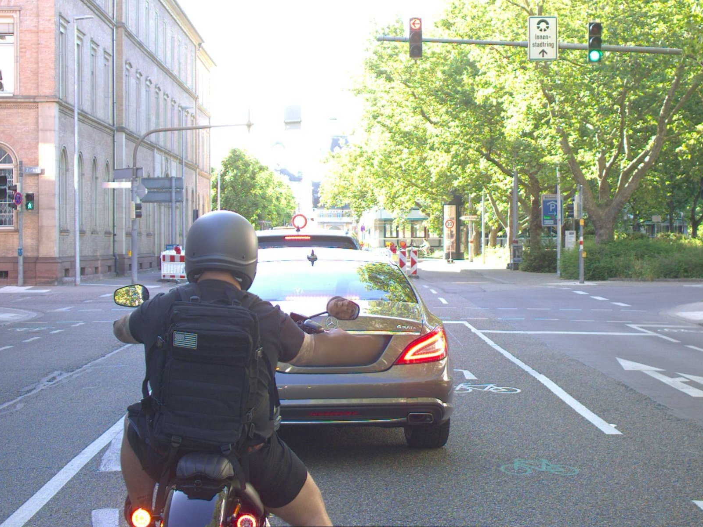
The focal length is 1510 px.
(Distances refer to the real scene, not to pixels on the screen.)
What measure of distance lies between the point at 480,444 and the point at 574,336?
13141mm

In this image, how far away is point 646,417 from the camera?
13008 millimetres

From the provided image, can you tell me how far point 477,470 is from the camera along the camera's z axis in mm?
9956

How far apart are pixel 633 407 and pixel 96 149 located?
41627 millimetres

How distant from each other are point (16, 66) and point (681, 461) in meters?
46.9

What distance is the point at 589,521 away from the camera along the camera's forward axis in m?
8.17

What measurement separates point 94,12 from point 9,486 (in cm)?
4560

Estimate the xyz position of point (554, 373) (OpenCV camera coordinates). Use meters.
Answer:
(2.31, 1.25, 17.15)

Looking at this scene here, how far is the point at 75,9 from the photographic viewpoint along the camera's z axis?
49.4m

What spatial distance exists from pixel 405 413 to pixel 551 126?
155ft

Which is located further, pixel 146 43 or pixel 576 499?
pixel 146 43

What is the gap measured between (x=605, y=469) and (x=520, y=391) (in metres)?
4.97

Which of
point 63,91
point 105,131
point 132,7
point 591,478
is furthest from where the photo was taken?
point 132,7

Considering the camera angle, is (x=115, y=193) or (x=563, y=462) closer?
(x=563, y=462)

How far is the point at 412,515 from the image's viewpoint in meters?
8.30

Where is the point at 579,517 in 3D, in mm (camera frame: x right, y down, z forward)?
(1259, 1395, 8331)

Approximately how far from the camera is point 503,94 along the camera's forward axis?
60626 mm

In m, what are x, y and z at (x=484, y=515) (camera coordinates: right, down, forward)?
(0.74, 1.39, 8.33)

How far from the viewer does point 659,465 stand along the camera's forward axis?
401 inches

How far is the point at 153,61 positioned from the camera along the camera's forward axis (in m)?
65.9

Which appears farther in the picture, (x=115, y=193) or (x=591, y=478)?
(x=115, y=193)

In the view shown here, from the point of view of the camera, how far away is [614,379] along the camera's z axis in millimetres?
16619

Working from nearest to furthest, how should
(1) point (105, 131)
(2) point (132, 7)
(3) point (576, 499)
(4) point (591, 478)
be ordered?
1. (3) point (576, 499)
2. (4) point (591, 478)
3. (1) point (105, 131)
4. (2) point (132, 7)
